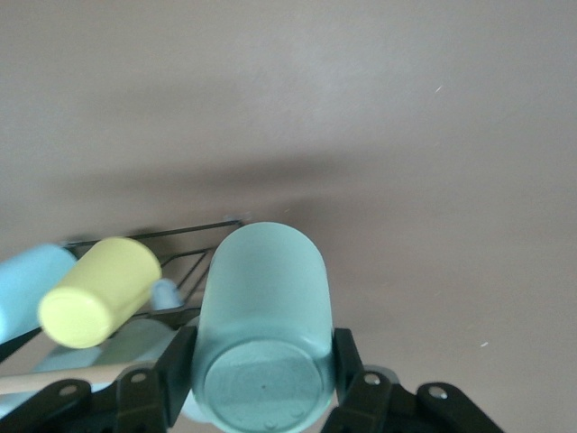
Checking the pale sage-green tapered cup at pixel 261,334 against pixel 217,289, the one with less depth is the pale sage-green tapered cup at pixel 261,334.
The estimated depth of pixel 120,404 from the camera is 10.0 cm.
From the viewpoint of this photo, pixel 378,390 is 10.8 cm away.
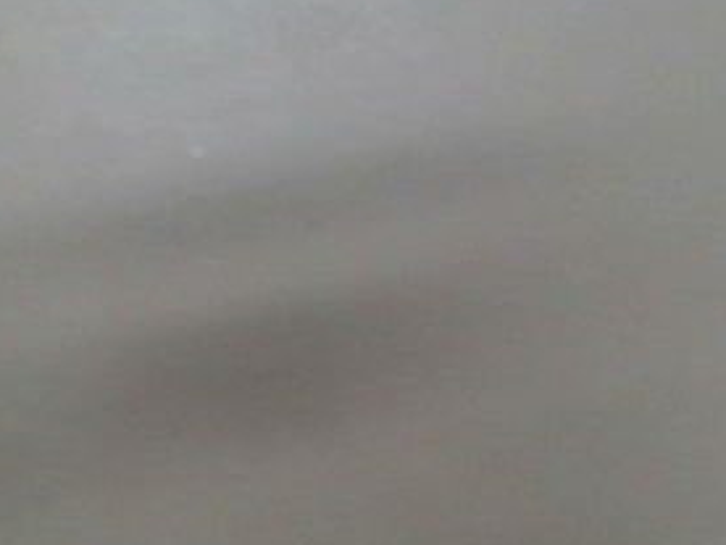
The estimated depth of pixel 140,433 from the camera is 53.8 cm.
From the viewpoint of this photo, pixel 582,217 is 54.7 cm away.
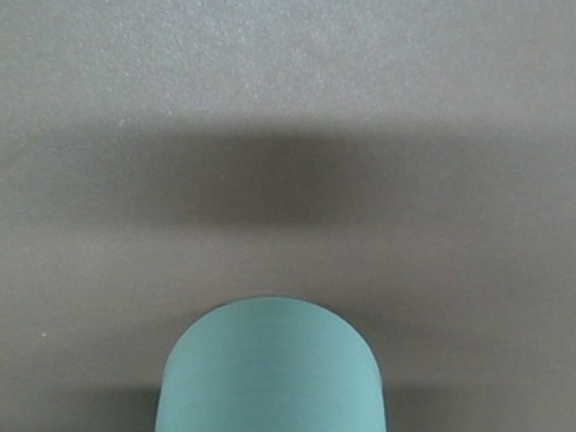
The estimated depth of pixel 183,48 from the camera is 18.2 cm.
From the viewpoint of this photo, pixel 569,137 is 18.8 cm away.
